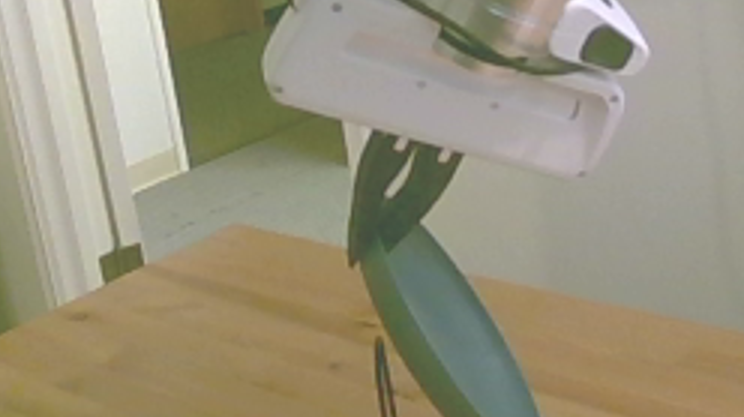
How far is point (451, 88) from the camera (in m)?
0.636
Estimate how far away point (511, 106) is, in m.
0.649
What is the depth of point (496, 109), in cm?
64.9
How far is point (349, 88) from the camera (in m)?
0.625
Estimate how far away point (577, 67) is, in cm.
63.2
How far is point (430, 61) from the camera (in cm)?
62.8
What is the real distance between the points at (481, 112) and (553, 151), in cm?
5.3
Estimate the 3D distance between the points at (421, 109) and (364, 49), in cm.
4.9
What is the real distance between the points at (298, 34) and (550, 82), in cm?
14.1
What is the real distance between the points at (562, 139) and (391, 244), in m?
0.118
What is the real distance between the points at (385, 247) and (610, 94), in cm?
16.0
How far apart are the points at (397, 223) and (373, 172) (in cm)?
3.8
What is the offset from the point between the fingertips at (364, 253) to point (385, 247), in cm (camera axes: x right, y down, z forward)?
1.3, -0.5, -1.3
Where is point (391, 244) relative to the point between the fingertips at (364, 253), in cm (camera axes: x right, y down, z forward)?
1.6, -0.7, -1.4
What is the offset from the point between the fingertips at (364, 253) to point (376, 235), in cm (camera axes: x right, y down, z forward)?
0.8, -1.3, -1.9
